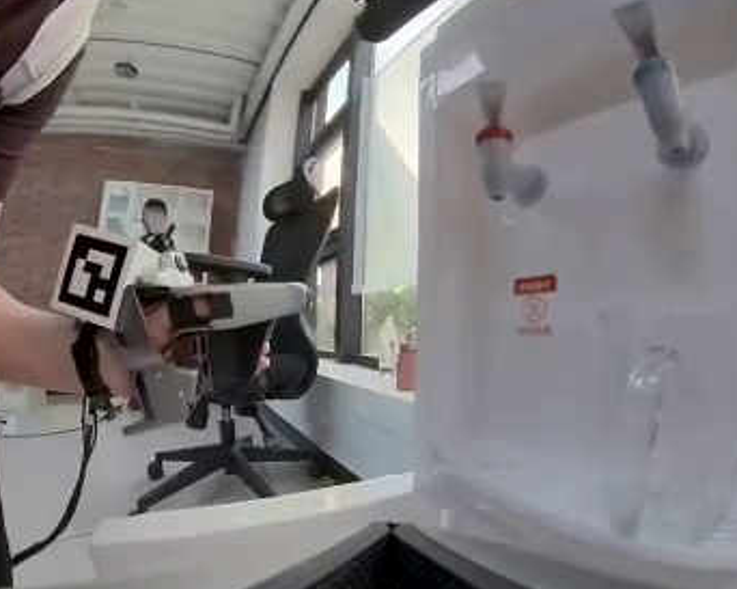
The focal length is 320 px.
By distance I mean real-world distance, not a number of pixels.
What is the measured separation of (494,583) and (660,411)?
15.3cm

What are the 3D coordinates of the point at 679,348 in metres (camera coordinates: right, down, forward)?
(0.166, 0.021, 0.129)

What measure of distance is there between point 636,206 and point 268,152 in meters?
2.600

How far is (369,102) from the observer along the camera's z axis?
62.76 inches

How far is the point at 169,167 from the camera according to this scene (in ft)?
10.060

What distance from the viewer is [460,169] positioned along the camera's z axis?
273mm

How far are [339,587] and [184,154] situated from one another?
390.9 cm

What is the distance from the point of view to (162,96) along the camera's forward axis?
2708mm

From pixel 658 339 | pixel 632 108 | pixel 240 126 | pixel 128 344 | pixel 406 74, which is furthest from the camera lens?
pixel 240 126

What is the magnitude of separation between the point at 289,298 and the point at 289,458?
1153 millimetres

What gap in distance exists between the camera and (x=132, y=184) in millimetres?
2895

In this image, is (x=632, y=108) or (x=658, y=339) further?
(x=632, y=108)

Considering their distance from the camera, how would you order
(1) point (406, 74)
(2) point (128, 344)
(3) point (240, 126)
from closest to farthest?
(2) point (128, 344), (1) point (406, 74), (3) point (240, 126)

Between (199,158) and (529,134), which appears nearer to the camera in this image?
(529,134)

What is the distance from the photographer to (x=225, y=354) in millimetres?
264

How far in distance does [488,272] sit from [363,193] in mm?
1415

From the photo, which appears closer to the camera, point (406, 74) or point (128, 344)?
point (128, 344)

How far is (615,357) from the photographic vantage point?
159 mm

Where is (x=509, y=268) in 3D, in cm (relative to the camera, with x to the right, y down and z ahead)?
(10.3, -2.2, 22.9)

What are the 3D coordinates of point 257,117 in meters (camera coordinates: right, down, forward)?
(-0.954, -1.541, 2.688)

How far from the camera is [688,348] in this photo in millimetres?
125

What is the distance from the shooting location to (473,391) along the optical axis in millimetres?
239

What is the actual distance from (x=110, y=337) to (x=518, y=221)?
303 mm
